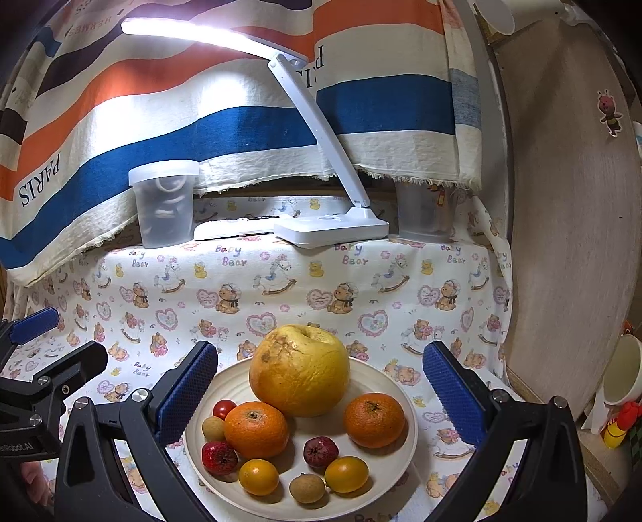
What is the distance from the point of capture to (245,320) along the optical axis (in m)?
0.28

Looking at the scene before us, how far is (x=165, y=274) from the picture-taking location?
0.26 metres

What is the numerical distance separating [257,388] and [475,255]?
298 mm

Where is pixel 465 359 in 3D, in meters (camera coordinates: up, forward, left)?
(-0.122, 0.283, -0.199)

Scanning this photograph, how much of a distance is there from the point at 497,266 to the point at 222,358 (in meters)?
0.38

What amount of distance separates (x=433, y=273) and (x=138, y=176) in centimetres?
38.0

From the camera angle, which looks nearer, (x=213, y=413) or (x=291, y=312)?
(x=213, y=413)

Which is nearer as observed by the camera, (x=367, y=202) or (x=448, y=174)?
(x=448, y=174)

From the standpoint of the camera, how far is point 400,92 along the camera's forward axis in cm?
19.2

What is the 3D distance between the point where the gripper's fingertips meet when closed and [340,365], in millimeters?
75

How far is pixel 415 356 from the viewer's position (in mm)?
268

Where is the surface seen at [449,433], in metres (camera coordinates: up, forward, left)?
(-0.158, 0.178, -0.125)

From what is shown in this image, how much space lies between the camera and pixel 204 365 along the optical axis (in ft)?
0.28

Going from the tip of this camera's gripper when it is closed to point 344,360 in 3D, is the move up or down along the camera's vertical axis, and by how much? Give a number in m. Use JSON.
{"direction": "down", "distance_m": 0.039}

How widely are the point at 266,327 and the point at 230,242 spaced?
0.11 meters

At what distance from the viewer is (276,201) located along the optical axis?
1.172 feet

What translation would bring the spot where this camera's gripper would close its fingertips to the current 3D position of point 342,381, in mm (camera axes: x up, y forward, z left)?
(-54, 58, -16)

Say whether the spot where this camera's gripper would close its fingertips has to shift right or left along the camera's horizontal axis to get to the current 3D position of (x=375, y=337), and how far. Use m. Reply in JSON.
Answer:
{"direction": "right", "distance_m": 0.065}

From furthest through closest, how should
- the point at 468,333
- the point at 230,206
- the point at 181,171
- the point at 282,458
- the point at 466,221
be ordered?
1. the point at 230,206
2. the point at 466,221
3. the point at 468,333
4. the point at 181,171
5. the point at 282,458

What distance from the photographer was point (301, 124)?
322 mm

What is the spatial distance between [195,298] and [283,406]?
17.1 centimetres

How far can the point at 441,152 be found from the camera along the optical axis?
20.4 cm

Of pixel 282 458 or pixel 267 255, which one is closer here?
pixel 282 458

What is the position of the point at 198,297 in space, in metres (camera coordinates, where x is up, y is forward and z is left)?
(-0.032, 0.268, 0.147)

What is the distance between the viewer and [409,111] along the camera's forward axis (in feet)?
0.65

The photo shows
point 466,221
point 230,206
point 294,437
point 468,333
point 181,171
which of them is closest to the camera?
point 294,437

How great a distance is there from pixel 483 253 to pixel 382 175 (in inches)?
6.86
